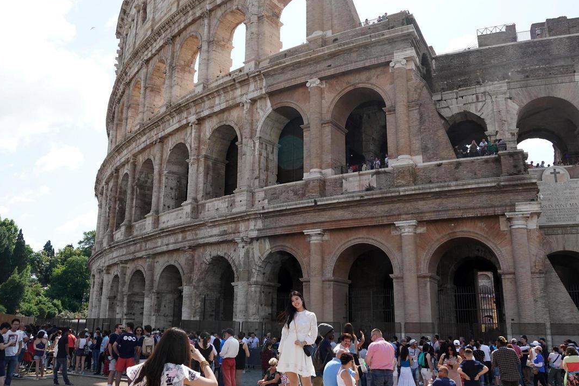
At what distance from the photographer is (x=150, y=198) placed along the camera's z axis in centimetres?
2482

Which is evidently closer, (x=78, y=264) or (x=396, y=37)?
(x=396, y=37)

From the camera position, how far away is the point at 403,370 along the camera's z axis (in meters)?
11.3

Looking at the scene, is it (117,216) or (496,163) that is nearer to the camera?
(496,163)

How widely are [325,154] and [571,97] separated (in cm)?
860

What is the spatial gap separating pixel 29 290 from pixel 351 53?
58.8 m

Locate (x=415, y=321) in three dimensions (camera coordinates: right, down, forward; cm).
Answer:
(349, 356, 1416)

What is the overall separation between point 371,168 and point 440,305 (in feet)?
16.0

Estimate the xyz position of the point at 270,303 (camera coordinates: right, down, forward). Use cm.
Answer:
(-66, 385, 1760)

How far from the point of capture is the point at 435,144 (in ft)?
50.3

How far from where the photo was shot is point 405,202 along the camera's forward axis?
15035mm

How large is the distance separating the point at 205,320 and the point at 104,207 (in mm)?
14343

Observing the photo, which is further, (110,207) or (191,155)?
(110,207)

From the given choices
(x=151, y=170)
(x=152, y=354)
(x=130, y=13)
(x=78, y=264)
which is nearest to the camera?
(x=152, y=354)

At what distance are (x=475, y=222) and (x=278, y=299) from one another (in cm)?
782

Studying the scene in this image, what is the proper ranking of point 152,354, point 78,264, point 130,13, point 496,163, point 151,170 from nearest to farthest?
point 152,354, point 496,163, point 151,170, point 130,13, point 78,264

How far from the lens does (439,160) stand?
15.1m

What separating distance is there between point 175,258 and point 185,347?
17.2 m

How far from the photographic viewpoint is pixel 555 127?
20170mm

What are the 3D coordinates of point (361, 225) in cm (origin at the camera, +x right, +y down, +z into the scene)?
(220, 101, 1555)

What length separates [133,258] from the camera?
22710 millimetres

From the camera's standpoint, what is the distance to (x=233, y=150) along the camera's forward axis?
21.6m

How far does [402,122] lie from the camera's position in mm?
15755
